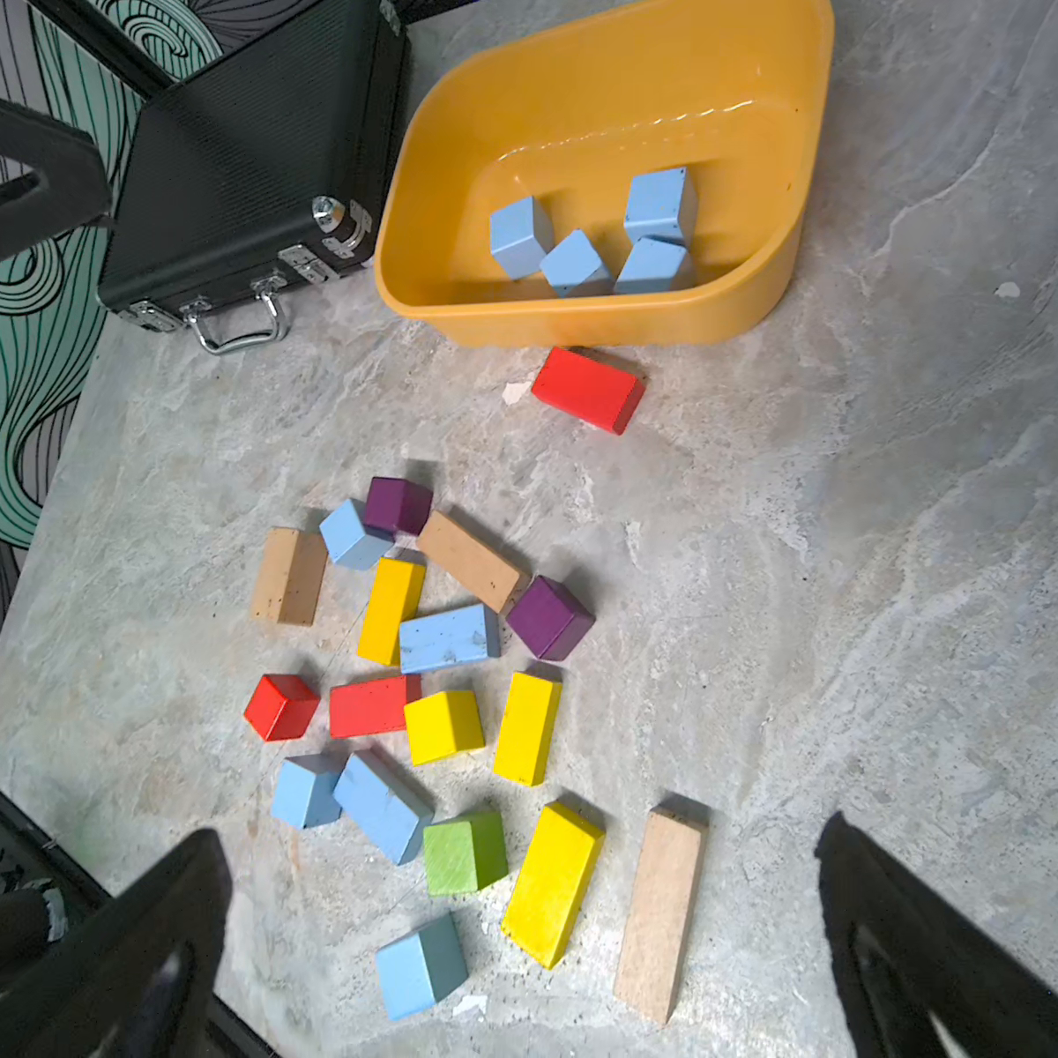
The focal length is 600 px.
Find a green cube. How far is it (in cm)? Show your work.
Pixel: (461, 843)
Endpoints: (425, 858), (504, 848)
Span in pixels = √((504 - 425)² + (858 - 848)²) = 80 px
True span ≈ 4.1 cm
Distance = focal length · true span / span in pixels = 600 · 4.1 / 80 = 30.8 cm
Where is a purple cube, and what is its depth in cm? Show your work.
Pixel: (549, 619)
Endpoints: (521, 597), (577, 643)
Span in pixels = √((577 - 521)² + (643 - 597)²) = 72 px
True span ≈ 3.7 cm
Distance = focal length · true span / span in pixels = 600 · 3.7 / 72 = 30.8 cm
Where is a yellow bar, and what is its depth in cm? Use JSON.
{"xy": [397, 589], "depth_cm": 36.8}
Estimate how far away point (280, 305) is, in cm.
50.5
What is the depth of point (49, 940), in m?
0.441
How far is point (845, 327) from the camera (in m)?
0.294
